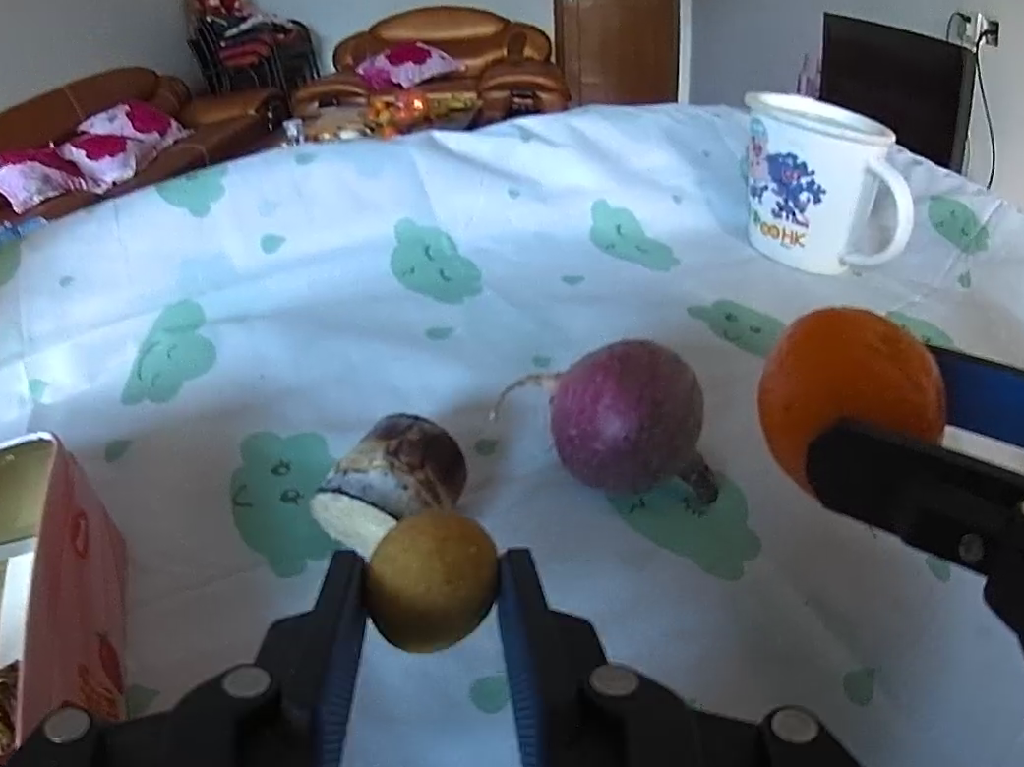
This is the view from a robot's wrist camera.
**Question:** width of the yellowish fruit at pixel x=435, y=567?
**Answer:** 1 inch.

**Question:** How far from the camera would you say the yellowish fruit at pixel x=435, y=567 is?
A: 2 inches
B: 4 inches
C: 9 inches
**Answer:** B: 4 inches

